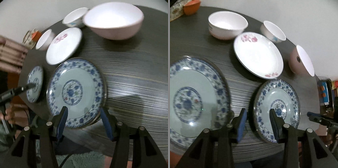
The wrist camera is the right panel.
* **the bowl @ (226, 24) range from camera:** 0.199 m
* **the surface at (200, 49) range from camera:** 0.173 m
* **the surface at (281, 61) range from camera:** 0.278 m
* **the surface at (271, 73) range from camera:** 0.258 m
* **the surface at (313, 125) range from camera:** 0.363 m
